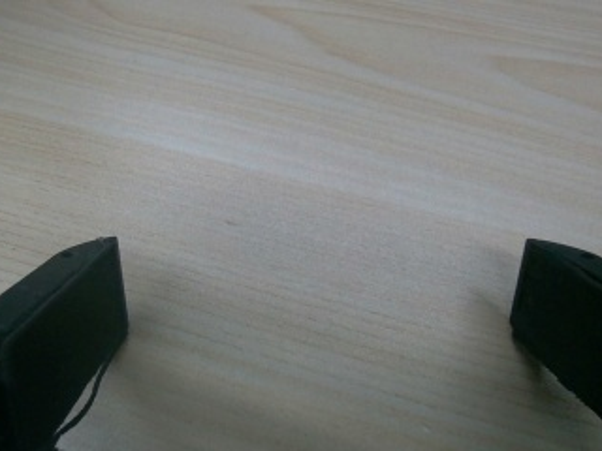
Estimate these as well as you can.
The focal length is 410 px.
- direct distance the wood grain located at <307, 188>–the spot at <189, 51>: 7 cm
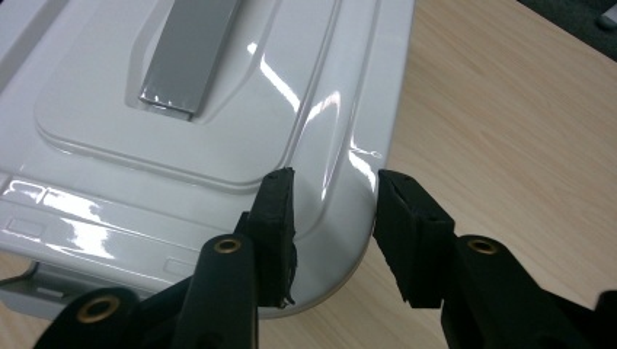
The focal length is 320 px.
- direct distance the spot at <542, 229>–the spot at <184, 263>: 27 cm
